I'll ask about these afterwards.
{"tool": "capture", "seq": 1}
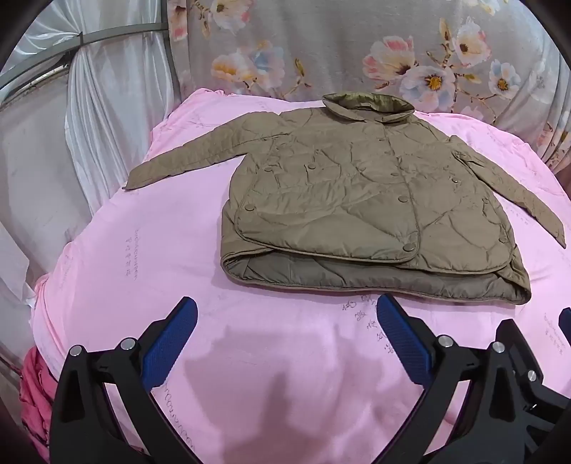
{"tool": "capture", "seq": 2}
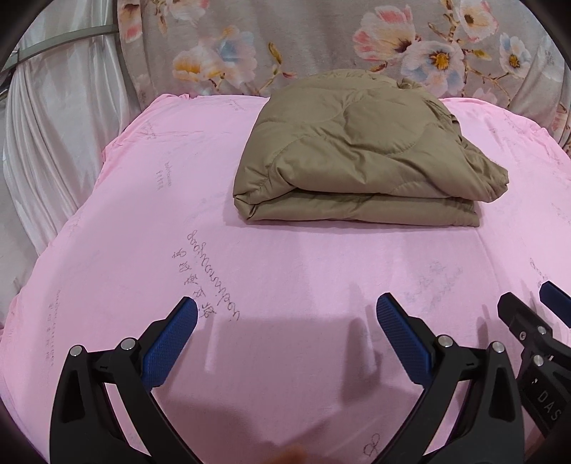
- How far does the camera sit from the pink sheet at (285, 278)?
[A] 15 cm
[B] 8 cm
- [A] 15 cm
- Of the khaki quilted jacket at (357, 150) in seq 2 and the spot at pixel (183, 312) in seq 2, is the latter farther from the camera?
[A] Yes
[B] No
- [B] No
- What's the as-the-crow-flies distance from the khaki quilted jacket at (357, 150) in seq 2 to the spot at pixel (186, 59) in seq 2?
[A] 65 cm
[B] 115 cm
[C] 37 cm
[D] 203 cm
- [A] 65 cm
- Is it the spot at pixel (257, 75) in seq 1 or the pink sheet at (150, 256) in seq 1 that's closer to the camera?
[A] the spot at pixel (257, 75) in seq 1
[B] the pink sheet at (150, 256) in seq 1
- [B] the pink sheet at (150, 256) in seq 1
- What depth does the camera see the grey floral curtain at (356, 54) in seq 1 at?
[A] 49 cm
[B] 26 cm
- [A] 49 cm
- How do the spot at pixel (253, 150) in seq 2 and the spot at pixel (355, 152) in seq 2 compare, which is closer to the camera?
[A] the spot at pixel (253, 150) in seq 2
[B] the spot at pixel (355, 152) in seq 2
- [B] the spot at pixel (355, 152) in seq 2
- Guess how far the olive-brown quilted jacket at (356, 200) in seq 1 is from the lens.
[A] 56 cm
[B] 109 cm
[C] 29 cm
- [C] 29 cm
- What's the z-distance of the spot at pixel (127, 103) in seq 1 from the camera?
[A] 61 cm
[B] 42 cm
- [B] 42 cm
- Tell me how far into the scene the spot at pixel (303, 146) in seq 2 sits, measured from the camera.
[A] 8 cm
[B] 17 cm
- [B] 17 cm
